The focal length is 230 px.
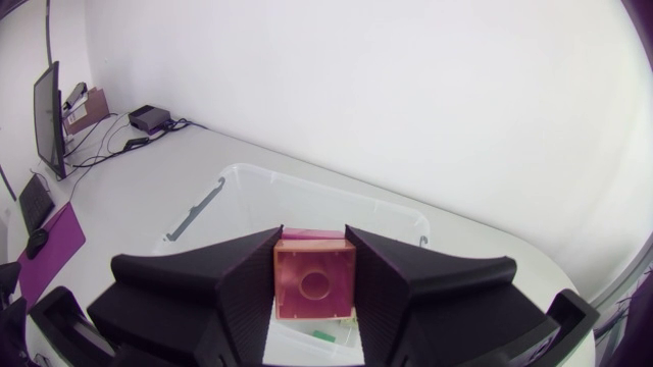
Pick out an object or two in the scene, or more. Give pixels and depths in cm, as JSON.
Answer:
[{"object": "red brick", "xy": [313, 283], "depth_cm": 8.3}]

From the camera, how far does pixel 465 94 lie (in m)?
0.374

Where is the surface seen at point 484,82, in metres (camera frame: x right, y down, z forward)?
(0.324, -0.175, 0.341)

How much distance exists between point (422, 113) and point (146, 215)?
66.5 centimetres

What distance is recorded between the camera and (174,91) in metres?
0.773

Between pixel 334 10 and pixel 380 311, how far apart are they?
51.0 centimetres

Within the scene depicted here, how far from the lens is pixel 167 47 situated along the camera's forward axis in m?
0.665

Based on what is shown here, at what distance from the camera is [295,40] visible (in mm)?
475

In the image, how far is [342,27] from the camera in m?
0.414

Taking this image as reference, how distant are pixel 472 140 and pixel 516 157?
0.400 feet

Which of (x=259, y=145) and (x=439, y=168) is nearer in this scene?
(x=439, y=168)

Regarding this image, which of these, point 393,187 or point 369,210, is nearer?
point 369,210

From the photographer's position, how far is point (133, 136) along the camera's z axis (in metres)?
0.721

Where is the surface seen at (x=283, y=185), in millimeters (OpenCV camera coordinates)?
(-46, 18, 314)

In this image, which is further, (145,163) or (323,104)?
(145,163)

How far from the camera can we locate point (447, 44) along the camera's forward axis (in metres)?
0.340

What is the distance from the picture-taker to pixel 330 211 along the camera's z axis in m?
0.311

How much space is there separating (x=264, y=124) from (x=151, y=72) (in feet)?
2.294
